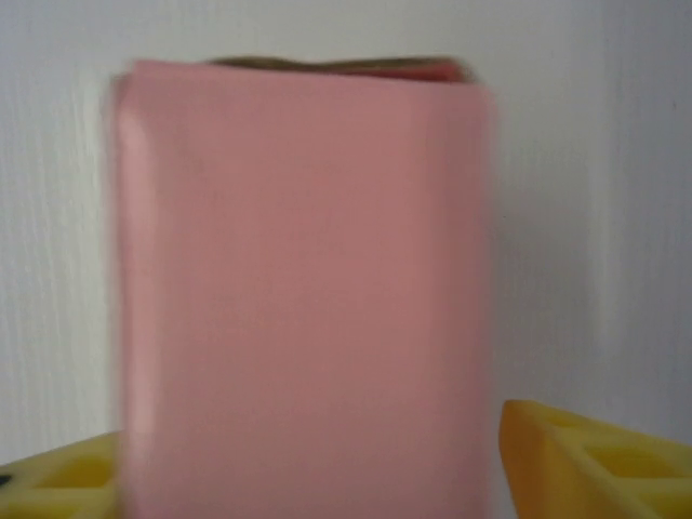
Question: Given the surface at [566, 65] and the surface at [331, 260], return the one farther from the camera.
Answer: surface at [566, 65]

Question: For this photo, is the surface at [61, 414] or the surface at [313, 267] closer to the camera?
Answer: surface at [313, 267]

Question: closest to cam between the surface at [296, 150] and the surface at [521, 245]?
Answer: surface at [296, 150]

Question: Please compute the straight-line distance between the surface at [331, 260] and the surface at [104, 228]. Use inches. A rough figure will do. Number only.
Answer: 5

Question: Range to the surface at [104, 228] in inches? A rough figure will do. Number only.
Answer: 6

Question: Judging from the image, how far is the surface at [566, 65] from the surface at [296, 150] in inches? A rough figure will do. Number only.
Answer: 5

